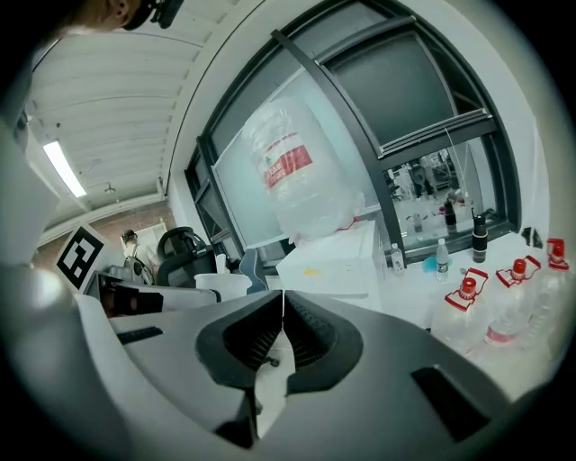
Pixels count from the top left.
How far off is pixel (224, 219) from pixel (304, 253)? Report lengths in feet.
5 ft.
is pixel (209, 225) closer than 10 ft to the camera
Yes.
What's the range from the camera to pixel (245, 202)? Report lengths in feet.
5 ft.
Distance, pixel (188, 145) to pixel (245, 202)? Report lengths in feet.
5 ft.
